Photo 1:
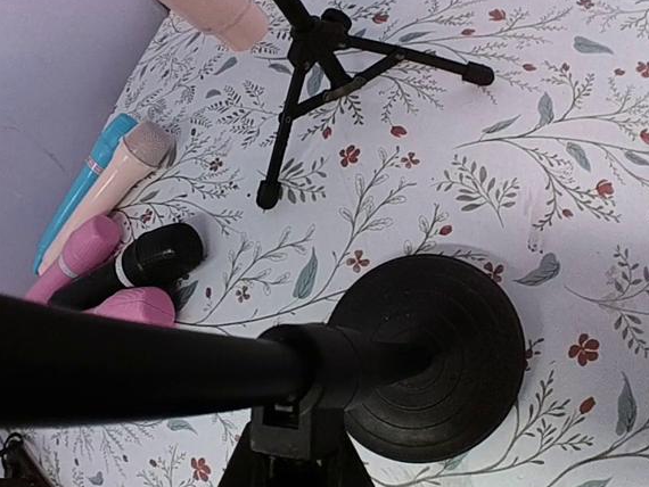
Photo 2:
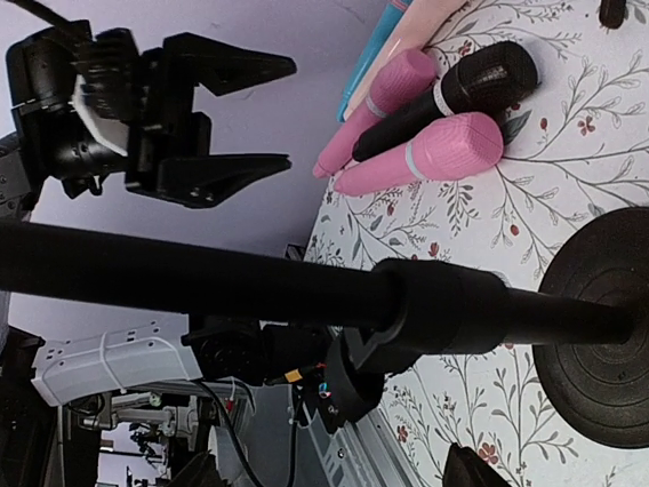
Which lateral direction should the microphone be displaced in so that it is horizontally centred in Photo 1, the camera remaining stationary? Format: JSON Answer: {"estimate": "right"}
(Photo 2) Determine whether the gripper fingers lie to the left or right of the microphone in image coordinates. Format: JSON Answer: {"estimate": "left"}
